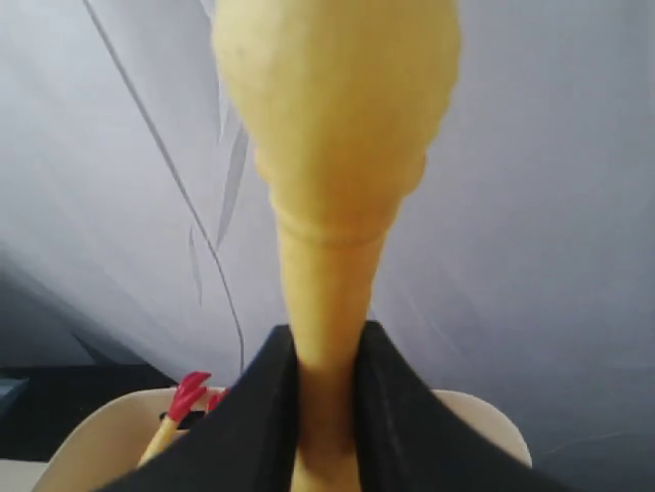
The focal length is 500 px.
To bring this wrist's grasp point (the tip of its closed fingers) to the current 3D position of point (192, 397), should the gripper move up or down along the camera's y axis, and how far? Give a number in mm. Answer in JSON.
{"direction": "down", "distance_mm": 112}

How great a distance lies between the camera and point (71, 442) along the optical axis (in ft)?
1.428

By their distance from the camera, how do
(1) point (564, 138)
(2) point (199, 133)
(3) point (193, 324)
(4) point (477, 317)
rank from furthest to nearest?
(3) point (193, 324) → (4) point (477, 317) → (2) point (199, 133) → (1) point (564, 138)

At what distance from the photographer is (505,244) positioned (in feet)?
1.411

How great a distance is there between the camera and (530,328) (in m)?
0.479

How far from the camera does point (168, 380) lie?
30.74 inches

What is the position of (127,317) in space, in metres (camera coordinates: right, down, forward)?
(-0.265, 0.124, 0.678)

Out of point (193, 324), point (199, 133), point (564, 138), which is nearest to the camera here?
point (564, 138)

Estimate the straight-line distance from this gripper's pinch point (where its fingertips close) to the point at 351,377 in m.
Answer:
0.022

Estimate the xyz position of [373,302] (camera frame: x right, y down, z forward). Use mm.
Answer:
(49, 81, 523)

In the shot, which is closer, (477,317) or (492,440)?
(492,440)

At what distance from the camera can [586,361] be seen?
483 mm

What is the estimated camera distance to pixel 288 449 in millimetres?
88

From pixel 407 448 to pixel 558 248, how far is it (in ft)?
1.294

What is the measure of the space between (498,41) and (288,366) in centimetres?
30.7

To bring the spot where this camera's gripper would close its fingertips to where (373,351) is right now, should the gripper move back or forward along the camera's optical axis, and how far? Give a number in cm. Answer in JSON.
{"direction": "back", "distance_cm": 2.2}

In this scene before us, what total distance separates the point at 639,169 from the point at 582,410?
0.945 ft

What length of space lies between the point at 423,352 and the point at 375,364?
1.561 feet

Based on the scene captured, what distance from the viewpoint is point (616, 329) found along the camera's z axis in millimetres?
451

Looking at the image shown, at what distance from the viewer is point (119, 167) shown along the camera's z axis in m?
0.508

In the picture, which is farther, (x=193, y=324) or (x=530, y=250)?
(x=193, y=324)

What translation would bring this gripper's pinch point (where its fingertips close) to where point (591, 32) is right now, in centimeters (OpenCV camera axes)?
(16.6, -15.2, 19.7)

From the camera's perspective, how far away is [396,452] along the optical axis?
2.62 inches

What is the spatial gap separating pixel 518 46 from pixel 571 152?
3.49 inches

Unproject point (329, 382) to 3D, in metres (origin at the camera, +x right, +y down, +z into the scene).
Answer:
(0.001, 0.030, 0.096)

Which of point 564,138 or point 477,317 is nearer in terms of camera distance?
point 564,138

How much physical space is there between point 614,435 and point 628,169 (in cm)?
32.5
